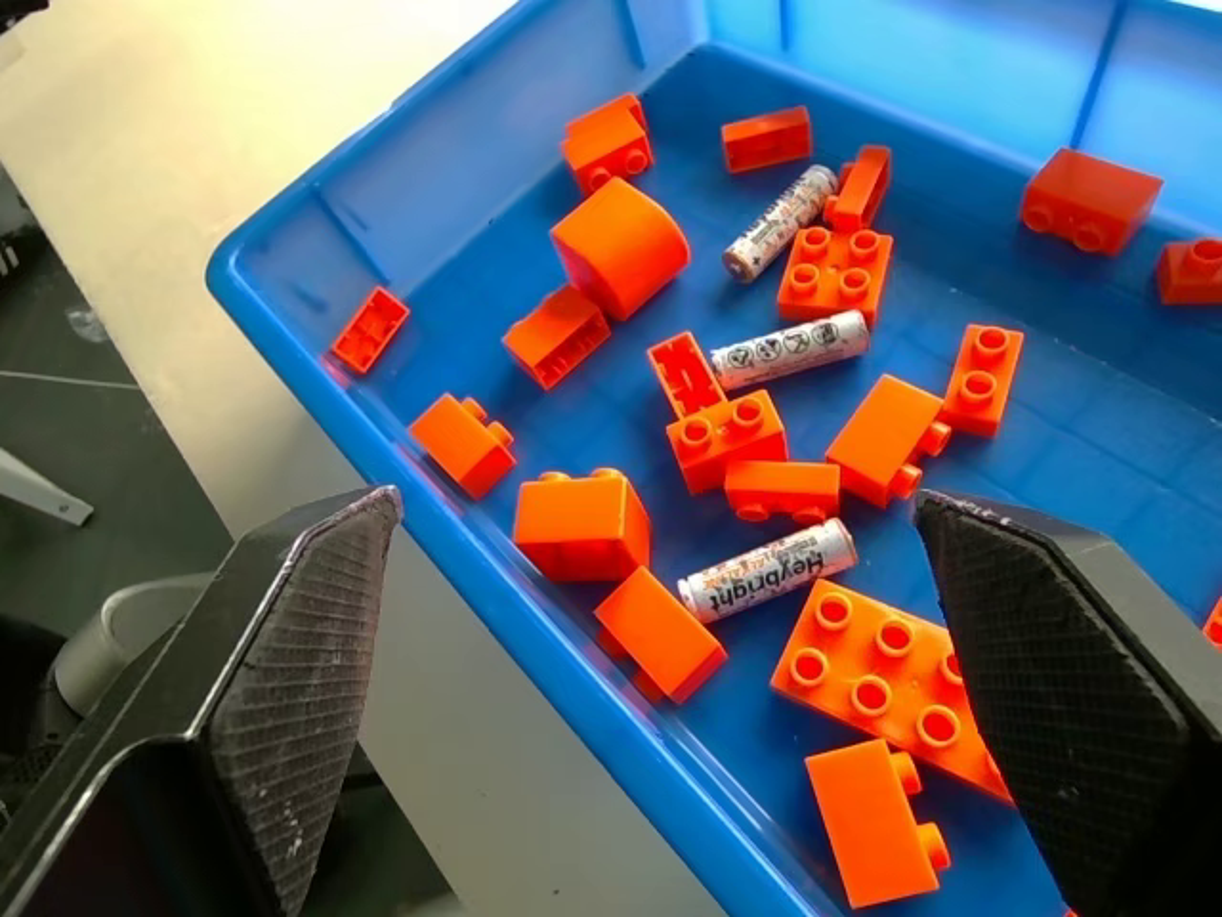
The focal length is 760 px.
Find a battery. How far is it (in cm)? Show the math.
Pixel: (770, 572)
Edge pixels: (686, 605), (850, 538)
Span in the image = √((850 - 686)² + (605 - 538)²) = 177 px
True span ≈ 4.4 cm
Depth = focal length · true span / span in the image = 760 · 4.4 / 177 = 18.9 cm
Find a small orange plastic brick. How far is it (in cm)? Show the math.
Pixel: (451, 430)
Edge pixels: (431, 407), (502, 477)
Span in the image = √((502 - 431)² + (477 - 407)²) = 100 px
True span ≈ 3.3 cm
Depth = focal length · true span / span in the image = 760 · 3.3 / 100 = 25.1 cm
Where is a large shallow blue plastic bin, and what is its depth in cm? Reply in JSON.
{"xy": [434, 205], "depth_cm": 28.1}
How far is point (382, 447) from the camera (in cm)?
19.0
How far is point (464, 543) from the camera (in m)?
0.166
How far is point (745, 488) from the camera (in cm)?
19.7
